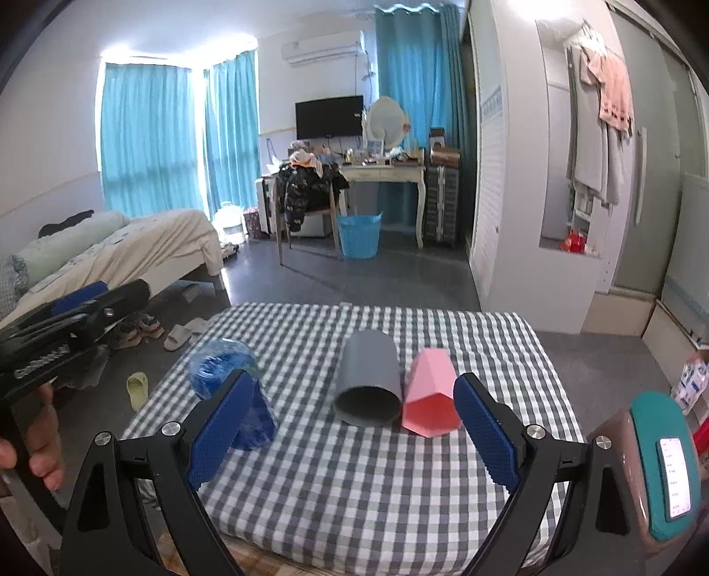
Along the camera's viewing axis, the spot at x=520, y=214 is 0.96 m out.
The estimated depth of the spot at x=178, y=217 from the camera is 1.30 m.
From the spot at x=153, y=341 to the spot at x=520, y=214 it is 1.95 m.
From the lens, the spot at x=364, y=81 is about 2.06 m away.
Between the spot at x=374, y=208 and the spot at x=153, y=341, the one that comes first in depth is the spot at x=153, y=341.
